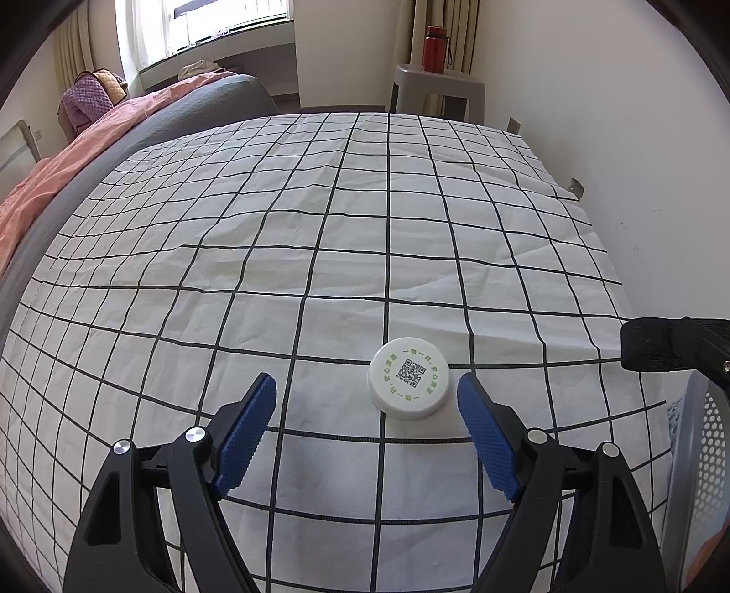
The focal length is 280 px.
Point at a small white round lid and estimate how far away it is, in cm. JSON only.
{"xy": [409, 371], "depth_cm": 12.6}
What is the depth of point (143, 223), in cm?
21.1
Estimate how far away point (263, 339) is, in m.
0.145
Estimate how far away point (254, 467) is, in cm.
10.8
